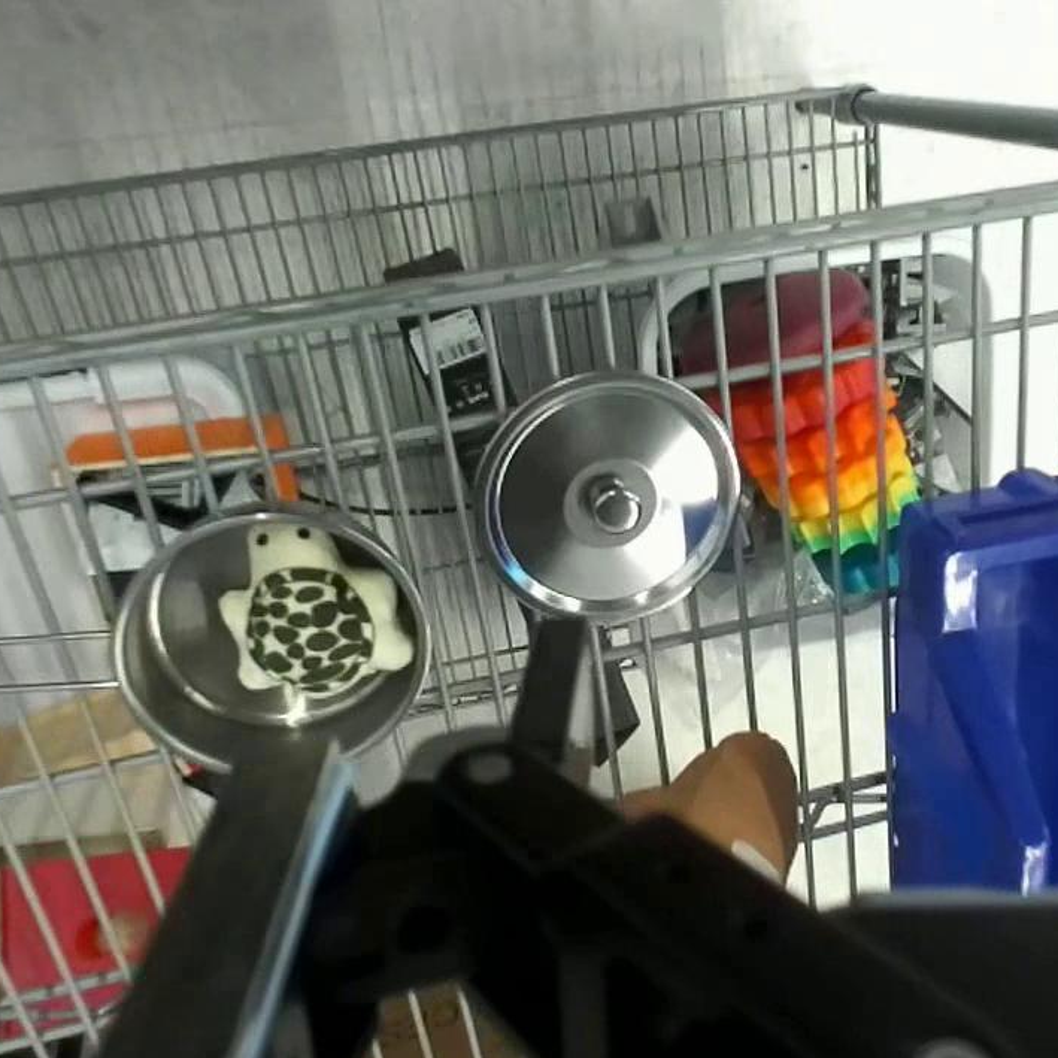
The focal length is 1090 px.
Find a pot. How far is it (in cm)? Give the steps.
Position in the image: (173, 642)
Edges: (113, 652), (423, 613)
Size in the image = sqrt((423 - 113)^2 + (652 - 613)^2) = 312 px
Physical size ≈ 10.1 cm
Depth = focal length * physical size / size in the image = 1090 * 10.1 / 312 = 35.3 cm
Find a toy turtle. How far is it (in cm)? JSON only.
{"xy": [311, 620], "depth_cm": 36.1}
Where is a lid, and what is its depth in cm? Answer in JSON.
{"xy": [606, 499], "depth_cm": 40.7}
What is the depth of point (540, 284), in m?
0.373
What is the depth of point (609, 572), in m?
0.411
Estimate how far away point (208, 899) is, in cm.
9.7
